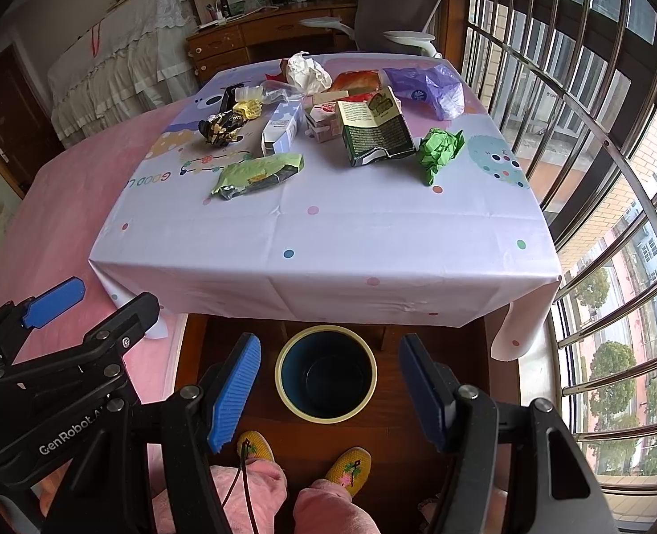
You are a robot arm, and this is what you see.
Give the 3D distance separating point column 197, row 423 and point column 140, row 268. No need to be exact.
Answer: 33 cm
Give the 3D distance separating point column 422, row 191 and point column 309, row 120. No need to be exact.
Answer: 19 cm
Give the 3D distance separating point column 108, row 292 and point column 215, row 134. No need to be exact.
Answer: 33 cm
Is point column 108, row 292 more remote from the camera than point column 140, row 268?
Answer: yes
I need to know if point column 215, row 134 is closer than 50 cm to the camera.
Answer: yes
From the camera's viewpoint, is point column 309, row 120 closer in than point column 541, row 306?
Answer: no
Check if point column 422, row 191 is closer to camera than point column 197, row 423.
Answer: no
